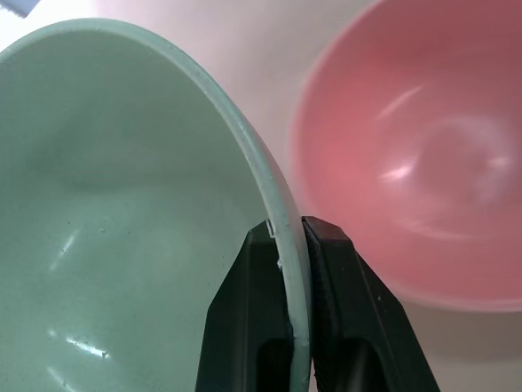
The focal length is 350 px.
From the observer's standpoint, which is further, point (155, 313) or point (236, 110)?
point (155, 313)

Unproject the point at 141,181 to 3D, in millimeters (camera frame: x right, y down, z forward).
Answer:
(-44, -6, 130)

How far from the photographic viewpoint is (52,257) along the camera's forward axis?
0.474ft

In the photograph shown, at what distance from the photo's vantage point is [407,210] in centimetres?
17.5

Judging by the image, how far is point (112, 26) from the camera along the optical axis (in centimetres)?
8.0

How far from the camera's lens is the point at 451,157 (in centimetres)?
17.3

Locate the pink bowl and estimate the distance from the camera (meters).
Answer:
(428, 162), 0.178 meters

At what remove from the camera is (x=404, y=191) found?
0.179 meters

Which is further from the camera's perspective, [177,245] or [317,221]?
[177,245]

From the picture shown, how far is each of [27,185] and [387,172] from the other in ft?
0.548

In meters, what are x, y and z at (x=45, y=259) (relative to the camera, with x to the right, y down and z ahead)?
(-0.091, 0.027, 0.145)

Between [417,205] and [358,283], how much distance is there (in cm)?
12.7

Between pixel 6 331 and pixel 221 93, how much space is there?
14.5cm

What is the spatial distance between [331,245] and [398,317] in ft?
0.060

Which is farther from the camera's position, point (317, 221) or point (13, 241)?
point (13, 241)

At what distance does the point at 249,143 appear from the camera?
0.070 meters

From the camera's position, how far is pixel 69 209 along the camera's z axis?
0.465ft

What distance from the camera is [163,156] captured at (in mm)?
120
